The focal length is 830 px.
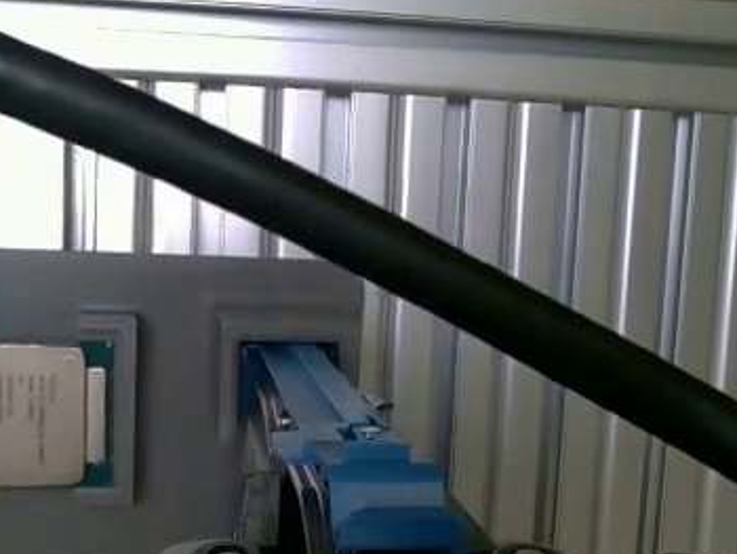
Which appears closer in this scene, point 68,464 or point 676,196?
point 68,464

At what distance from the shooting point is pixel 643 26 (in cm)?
29.1

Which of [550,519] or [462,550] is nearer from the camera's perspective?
[462,550]

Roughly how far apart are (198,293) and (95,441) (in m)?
0.055

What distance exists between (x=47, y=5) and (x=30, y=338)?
102 mm

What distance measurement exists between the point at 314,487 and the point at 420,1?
0.193m

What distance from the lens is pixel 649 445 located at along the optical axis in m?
0.307

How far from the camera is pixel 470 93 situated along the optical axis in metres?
0.280

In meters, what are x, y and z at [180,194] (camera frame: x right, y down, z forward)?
(-0.060, -0.026, 0.260)

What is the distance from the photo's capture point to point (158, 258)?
9.95 inches

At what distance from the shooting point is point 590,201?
29.4cm

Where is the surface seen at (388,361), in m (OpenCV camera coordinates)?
(0.006, 0.028, 0.280)

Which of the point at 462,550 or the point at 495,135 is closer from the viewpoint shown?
the point at 462,550

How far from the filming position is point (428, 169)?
0.914 ft

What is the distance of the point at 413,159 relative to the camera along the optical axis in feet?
0.909

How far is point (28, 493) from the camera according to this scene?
9.74 inches

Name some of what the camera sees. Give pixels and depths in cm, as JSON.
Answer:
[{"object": "disk", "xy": [384, 546], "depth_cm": 10.9}]

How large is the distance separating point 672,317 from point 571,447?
59 millimetres
